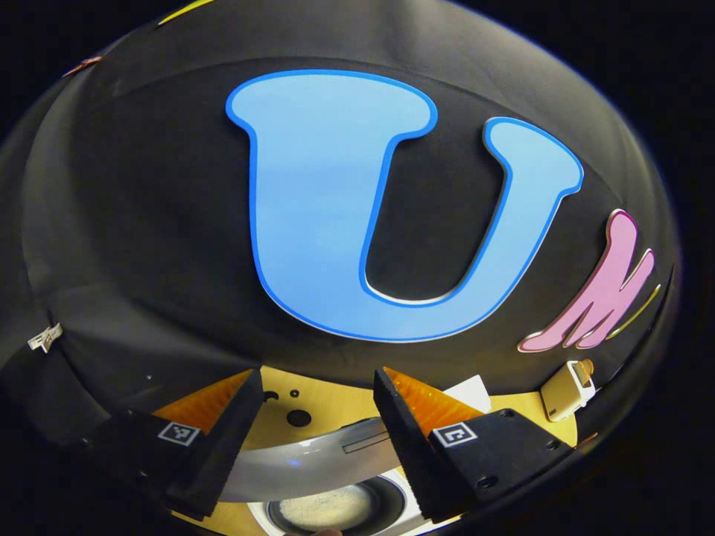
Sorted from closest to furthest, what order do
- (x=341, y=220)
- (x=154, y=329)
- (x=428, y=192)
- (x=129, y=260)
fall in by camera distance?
(x=428, y=192) → (x=341, y=220) → (x=129, y=260) → (x=154, y=329)

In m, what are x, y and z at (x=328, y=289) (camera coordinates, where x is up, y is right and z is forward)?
(-0.028, -0.033, 0.264)

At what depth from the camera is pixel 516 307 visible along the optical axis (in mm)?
267

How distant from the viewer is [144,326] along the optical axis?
1.054ft

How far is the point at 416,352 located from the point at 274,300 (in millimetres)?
229

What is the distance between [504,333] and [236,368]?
557 mm

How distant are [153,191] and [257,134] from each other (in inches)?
6.20

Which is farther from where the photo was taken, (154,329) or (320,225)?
(154,329)

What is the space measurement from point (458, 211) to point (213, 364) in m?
0.585

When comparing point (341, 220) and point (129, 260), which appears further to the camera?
point (129, 260)

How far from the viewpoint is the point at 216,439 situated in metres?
0.057

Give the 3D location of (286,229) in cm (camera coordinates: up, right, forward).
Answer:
(4.3, -6.8, 22.1)

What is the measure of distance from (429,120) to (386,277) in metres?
0.179

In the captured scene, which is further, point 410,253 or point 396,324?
point 396,324

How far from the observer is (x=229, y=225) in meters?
0.220

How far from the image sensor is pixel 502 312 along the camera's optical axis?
0.273m

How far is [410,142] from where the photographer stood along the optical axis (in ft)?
0.554

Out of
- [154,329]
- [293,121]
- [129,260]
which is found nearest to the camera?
[293,121]

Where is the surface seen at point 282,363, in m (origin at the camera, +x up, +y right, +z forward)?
(-0.209, -0.138, 0.407)

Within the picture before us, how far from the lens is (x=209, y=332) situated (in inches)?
13.90

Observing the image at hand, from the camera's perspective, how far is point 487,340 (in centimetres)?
31.4

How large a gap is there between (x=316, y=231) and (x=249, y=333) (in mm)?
244

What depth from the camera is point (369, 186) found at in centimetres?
19.3
